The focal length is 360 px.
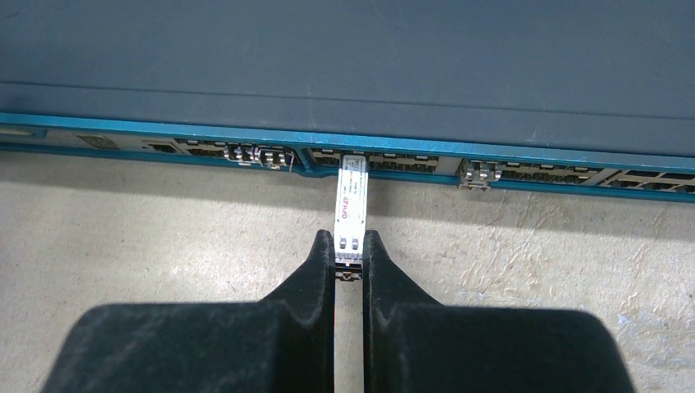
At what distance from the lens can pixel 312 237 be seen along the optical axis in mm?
179

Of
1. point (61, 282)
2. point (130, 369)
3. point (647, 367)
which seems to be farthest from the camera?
point (61, 282)

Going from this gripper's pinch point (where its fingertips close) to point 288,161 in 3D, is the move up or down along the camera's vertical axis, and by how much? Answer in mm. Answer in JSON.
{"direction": "up", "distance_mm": 44}

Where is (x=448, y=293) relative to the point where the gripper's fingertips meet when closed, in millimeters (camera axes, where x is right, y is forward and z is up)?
(46, 18, -17)

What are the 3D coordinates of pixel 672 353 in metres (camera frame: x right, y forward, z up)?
(0.137, 0.151, -0.065)

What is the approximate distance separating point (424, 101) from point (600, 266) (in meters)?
0.113

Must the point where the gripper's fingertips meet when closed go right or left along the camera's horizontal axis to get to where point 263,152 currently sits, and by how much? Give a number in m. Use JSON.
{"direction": "left", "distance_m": 0.038}

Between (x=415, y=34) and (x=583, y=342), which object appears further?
(x=415, y=34)

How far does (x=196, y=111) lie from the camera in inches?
6.15

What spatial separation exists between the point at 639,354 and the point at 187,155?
0.768 feet

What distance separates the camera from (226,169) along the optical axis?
0.636 feet

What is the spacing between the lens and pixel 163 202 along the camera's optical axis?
0.627 feet

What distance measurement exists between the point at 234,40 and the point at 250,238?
9.6 centimetres

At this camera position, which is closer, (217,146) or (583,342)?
(583,342)

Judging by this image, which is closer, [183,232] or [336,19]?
[336,19]

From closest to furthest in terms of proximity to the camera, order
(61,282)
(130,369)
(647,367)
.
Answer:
1. (130,369)
2. (647,367)
3. (61,282)

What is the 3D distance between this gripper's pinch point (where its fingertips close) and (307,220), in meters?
0.043

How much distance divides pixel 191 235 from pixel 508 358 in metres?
0.181

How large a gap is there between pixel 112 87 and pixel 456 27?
0.526 feet

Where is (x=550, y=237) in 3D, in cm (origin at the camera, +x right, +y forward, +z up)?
(9.4, 17.0, -1.7)

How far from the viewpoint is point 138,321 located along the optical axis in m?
0.034

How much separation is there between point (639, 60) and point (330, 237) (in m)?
0.148

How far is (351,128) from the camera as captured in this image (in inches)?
5.82

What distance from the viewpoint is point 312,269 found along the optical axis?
0.328 ft

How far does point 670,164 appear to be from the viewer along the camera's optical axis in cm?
13.5

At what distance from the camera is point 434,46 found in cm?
15.6

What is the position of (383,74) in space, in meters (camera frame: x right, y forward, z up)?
(0.013, 0.154, 0.055)
